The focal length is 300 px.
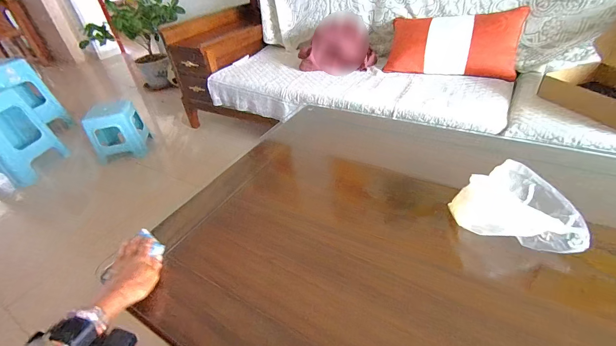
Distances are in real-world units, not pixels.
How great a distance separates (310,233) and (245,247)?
12.3 cm

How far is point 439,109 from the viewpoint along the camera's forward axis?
1.151 metres

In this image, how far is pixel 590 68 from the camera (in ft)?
3.707

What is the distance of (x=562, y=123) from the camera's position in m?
0.991

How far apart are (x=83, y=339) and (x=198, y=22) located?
195.8 cm

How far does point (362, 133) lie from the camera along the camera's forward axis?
0.930m

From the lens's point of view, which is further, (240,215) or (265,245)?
(240,215)

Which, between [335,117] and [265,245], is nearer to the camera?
[265,245]

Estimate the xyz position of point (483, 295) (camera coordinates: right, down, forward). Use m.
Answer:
(0.263, 0.184, 0.449)

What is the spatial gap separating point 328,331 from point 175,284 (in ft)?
0.901

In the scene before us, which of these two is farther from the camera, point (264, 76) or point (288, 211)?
point (264, 76)

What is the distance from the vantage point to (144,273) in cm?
47.8

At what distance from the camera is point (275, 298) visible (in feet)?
1.543

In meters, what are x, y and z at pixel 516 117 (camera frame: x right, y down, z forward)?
(0.741, -0.196, 1.062)

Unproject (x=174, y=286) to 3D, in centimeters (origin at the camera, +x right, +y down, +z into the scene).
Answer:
(-23.1, 19.6, 51.5)

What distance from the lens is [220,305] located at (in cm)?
46.9

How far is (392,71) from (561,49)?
700mm

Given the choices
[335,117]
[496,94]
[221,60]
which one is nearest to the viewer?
[335,117]

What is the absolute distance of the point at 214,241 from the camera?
0.570m

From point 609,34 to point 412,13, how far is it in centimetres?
79.9

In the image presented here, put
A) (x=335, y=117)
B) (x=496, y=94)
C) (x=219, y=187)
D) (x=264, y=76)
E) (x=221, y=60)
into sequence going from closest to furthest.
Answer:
(x=219, y=187), (x=335, y=117), (x=496, y=94), (x=264, y=76), (x=221, y=60)

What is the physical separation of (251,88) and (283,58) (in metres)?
0.397

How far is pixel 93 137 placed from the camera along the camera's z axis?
1.785 m
